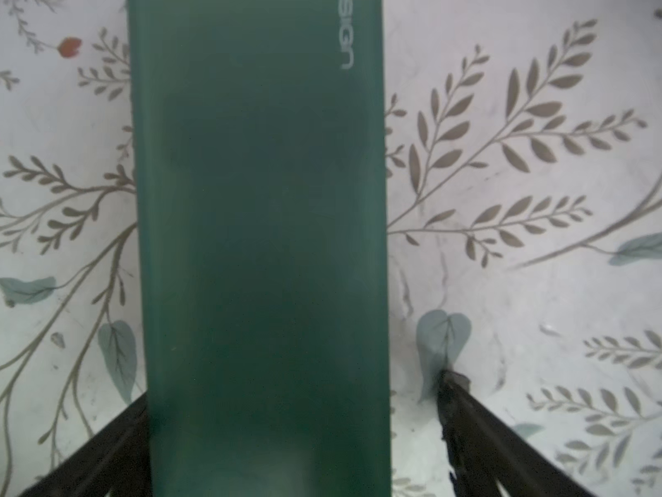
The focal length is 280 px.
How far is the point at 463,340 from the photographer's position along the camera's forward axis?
0.342 feet

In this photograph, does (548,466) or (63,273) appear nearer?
(548,466)

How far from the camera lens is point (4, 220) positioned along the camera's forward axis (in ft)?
0.313

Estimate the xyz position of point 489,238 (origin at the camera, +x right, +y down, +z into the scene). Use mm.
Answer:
(54, -3, 102)

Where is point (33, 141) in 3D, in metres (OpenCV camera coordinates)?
(-0.114, -0.038, 0.094)

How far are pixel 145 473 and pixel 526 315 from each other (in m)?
0.131

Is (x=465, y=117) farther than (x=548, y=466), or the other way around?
(x=465, y=117)

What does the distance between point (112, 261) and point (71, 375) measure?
4.6cm

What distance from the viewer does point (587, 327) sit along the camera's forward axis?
4.15 inches

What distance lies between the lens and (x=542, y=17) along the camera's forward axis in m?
0.098

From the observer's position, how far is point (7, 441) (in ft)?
0.329

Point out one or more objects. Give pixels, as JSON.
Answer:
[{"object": "green case", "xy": [259, 192]}]

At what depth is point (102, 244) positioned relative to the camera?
9.7 cm

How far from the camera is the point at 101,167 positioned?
0.314ft

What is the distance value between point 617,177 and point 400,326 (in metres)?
0.086

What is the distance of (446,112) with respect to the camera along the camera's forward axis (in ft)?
0.325

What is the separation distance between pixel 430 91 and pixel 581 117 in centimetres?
5.1

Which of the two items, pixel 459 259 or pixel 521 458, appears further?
pixel 459 259
